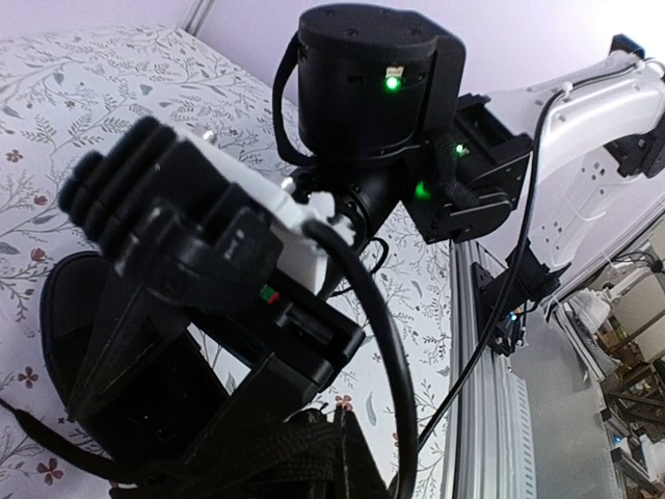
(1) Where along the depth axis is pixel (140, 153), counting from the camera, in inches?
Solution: Around 2.0 inches.
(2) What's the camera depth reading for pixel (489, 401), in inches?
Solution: Around 14.8 inches.
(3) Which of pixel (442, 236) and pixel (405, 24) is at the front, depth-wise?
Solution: Pixel (405, 24).
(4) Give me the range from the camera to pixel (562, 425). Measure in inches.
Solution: Around 17.5 inches.
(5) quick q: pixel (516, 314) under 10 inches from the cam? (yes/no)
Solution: No.
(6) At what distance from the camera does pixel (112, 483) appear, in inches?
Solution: Around 5.3 inches.
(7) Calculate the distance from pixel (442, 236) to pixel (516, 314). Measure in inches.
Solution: Around 17.1 inches.
